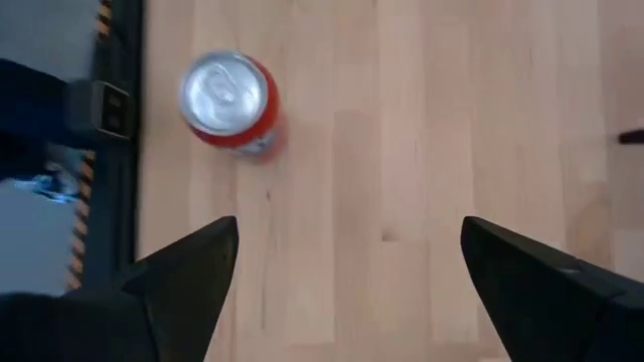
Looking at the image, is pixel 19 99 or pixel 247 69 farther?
pixel 19 99

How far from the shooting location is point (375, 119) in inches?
12.94

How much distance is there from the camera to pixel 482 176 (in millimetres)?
328

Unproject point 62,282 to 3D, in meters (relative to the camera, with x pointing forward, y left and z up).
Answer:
(0.314, 0.251, -0.097)

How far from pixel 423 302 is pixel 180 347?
291 millimetres

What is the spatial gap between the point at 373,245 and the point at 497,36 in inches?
9.93

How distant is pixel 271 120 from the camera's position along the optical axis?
219 mm

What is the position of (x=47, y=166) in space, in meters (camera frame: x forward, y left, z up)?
(0.316, 0.267, 0.015)

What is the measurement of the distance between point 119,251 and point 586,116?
48.9cm

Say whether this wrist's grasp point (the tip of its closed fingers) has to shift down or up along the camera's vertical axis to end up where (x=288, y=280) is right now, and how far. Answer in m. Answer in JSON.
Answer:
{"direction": "down", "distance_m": 0.077}

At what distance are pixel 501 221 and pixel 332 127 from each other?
0.637 ft

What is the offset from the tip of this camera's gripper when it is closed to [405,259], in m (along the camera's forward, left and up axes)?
(0.212, -0.071, -0.058)

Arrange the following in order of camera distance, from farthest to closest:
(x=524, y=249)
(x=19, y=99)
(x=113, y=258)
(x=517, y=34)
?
(x=517, y=34)
(x=113, y=258)
(x=19, y=99)
(x=524, y=249)

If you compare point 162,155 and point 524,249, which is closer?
point 524,249

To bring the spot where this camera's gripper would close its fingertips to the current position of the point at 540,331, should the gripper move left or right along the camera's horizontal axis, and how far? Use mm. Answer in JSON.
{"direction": "right", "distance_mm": 40}

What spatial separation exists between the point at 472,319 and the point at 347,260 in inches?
5.35

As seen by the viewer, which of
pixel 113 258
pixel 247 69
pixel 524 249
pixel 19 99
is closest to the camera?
pixel 524 249

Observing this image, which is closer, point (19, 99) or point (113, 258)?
point (19, 99)

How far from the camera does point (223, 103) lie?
20.1cm

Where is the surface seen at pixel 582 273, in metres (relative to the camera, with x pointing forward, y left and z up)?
(0.069, -0.055, -0.019)

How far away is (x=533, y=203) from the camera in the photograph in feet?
1.076

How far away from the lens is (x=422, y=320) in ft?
1.043

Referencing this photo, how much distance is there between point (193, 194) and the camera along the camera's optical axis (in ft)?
1.051

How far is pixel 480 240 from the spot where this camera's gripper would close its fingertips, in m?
0.039

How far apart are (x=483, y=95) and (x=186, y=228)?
0.327 m

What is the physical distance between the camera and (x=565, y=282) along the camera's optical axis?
6.8cm

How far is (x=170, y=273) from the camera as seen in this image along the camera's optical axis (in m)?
0.068
